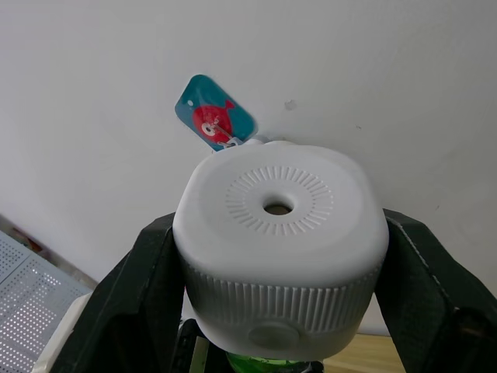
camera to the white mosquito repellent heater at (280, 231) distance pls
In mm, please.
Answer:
Close to 73 mm.
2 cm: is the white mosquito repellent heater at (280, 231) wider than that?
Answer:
Yes.
